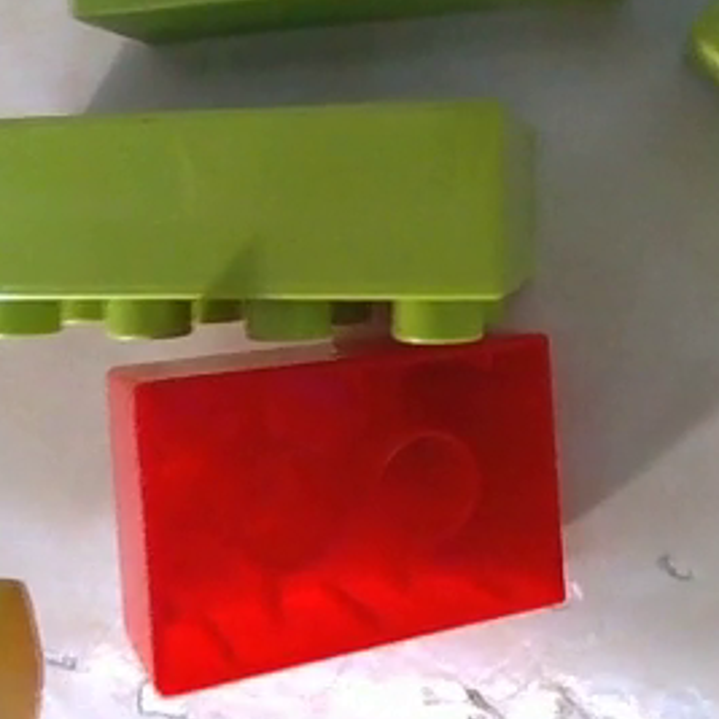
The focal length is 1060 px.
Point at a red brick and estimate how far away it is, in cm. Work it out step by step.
Location: (340, 504)
Edge pixels: (320, 356), (360, 649)
Apparent size = sqrt((360 - 320)^2 + (649 - 356)^2) = 296 px
Actual size ≈ 3.2 cm
Depth = focal length * actual size / apparent size = 1060 * 3.2 / 296 = 11.5 cm
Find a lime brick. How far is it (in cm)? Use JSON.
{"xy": [216, 208], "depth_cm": 10.6}
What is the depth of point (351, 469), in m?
0.11
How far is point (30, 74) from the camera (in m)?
0.14
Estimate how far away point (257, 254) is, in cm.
10.6
